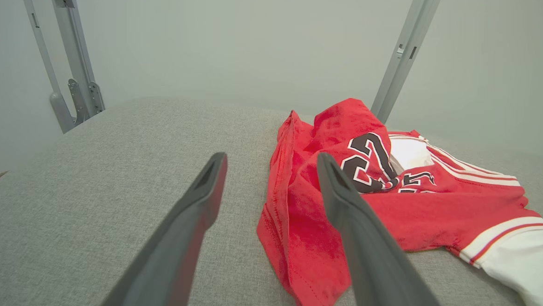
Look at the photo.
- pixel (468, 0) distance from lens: 581 mm
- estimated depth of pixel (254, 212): 235 mm
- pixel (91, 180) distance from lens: 242 mm
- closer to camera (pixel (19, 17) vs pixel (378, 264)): pixel (378, 264)
